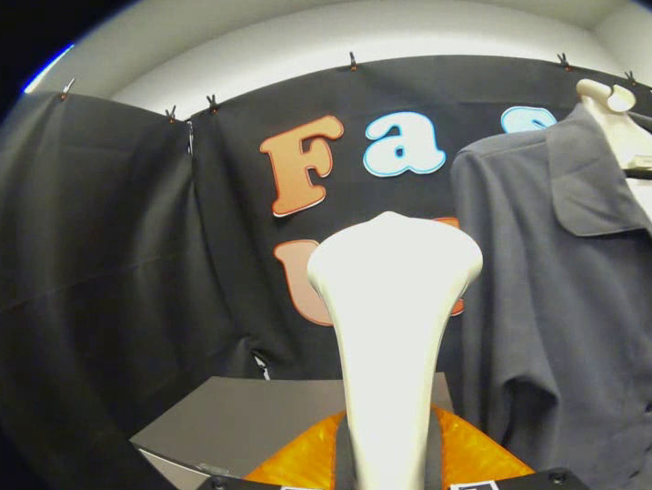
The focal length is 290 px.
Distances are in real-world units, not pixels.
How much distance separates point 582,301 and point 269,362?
3.776ft

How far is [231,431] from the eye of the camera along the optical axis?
38.2cm

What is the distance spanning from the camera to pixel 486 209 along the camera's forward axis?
0.24 meters

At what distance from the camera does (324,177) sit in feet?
3.02

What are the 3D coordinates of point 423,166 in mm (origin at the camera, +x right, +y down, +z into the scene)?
(283, -284, 833)

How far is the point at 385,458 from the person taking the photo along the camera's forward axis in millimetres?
88

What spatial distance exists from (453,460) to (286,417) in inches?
17.66

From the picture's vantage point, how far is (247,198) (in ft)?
3.25

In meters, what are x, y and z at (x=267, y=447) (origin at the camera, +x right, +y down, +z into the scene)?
(-0.110, 0.337, 0.332)

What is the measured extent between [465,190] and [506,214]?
60mm

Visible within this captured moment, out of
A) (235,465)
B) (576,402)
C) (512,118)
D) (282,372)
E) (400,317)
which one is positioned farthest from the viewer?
(282,372)

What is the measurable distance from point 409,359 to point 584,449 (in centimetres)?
31.8

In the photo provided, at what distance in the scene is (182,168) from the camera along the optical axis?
941 millimetres

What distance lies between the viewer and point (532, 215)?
208 millimetres

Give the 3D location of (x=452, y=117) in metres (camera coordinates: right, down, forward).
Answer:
(0.370, -0.488, 0.792)

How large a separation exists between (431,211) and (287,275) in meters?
0.53

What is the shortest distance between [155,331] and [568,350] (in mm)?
966

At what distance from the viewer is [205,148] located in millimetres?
981

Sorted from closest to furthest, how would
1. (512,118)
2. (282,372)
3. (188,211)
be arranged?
(512,118), (188,211), (282,372)

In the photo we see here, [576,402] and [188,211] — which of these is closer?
[576,402]

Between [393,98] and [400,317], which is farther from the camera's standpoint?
[393,98]

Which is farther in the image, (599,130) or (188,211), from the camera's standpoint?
(188,211)

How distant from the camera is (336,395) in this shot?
476 mm
